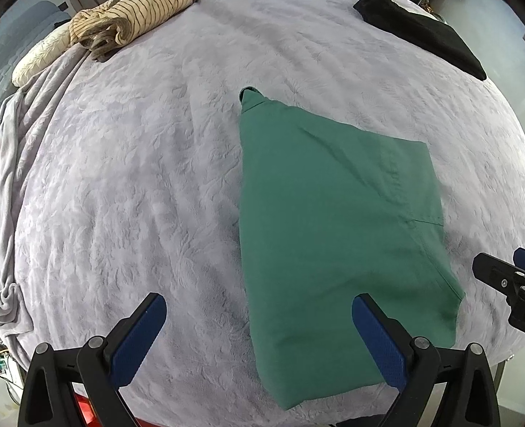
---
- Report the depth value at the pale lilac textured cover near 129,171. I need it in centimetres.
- The camera is separated from the pale lilac textured cover near 129,171 by 32.0 cm.
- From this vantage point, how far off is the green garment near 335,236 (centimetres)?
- Relative to the camera, the green garment near 335,236 sits at a depth of 21.6 cm.
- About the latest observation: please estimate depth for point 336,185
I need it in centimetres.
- The camera sees point 336,185 at a depth of 23.4 cm.
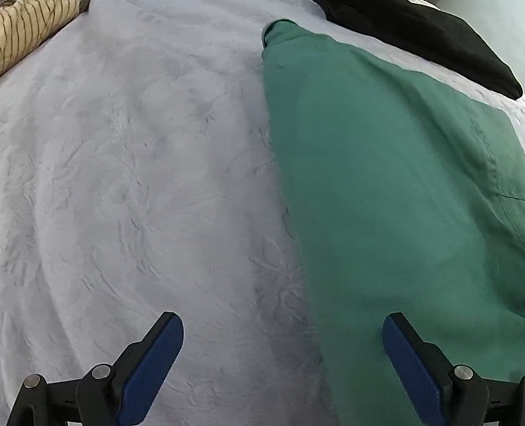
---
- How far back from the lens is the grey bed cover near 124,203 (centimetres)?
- The depth of the grey bed cover near 124,203 is 19.3 cm.
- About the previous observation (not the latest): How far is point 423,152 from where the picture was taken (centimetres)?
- By my estimate, point 423,152 is 24.6 cm from the camera.
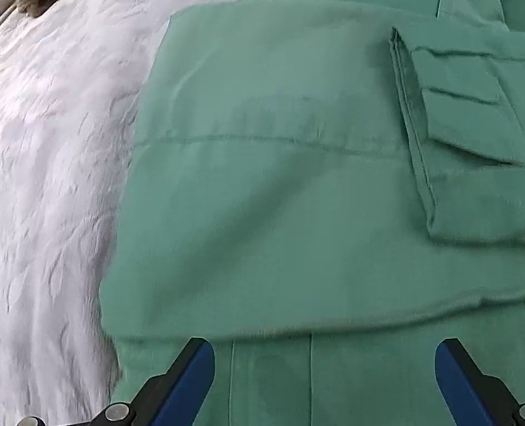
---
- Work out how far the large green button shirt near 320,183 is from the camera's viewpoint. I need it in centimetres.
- Looking through the camera, the large green button shirt near 320,183 is about 15.4 cm away.
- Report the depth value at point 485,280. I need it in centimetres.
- Point 485,280 appears at a camera distance of 11.9 cm.
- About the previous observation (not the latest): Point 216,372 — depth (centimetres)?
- From the lens, point 216,372 is about 14.5 cm away.
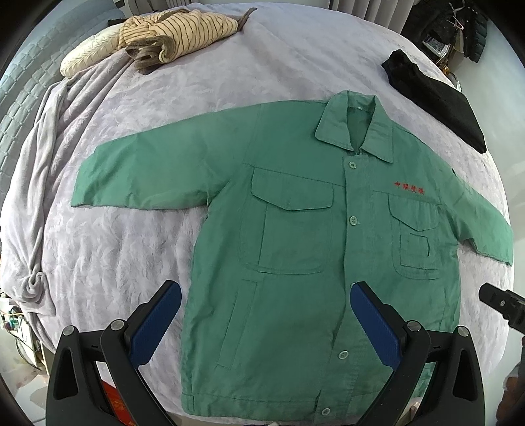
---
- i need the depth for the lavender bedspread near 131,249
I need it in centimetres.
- From the lens, the lavender bedspread near 131,249 is about 30.4 cm away.
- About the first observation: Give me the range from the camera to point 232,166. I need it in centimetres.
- The camera's distance to point 232,166 comes out to 30.9 cm.
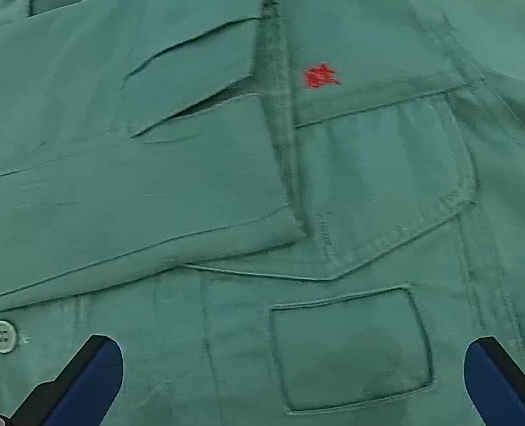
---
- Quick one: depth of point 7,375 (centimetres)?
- Along the camera's viewing axis, point 7,375 is 14.5 cm out.
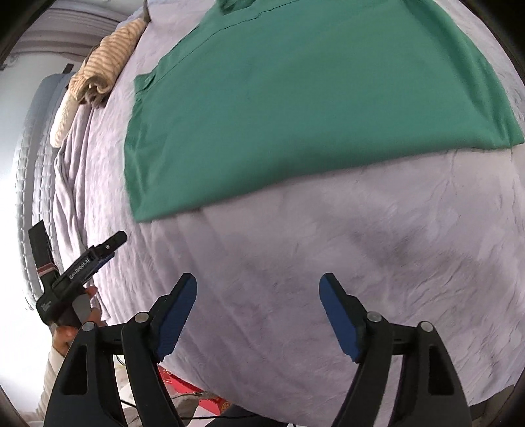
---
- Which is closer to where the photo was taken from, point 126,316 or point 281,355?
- Checking point 126,316 against point 281,355, the one with less depth is point 281,355.
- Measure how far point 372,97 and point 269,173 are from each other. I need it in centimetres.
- From point 372,97 to point 269,173 it is 11.4 cm.
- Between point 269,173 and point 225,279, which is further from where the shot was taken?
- Between point 225,279 and point 269,173, the more distant from the lens is point 225,279.
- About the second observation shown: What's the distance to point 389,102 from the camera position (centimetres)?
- In camera coordinates, point 389,102 has a depth of 16.7 cm.
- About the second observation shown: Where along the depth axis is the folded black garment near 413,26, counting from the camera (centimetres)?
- The z-distance from the camera to the folded black garment near 413,26 is 31.3 cm.
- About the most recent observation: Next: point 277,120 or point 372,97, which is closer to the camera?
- The nearer to the camera, of point 277,120 and point 372,97, is point 372,97.
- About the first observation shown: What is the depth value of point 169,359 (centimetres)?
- The estimated depth of point 169,359 from the camera is 23.0 cm.
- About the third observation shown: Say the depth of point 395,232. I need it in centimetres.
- By my estimate, point 395,232 is 13.7 cm from the camera.
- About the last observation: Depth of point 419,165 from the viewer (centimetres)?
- From the lens, point 419,165 is about 10.6 cm away.
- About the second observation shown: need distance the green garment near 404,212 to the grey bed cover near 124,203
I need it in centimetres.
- The direct distance between the green garment near 404,212 and the grey bed cover near 124,203 works out to 19.4 cm.
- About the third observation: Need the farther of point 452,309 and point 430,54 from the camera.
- Between point 452,309 and point 430,54, the object deeper in the scene is point 430,54.
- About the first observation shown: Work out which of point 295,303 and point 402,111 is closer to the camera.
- Between point 295,303 and point 402,111, the one closer to the camera is point 295,303.
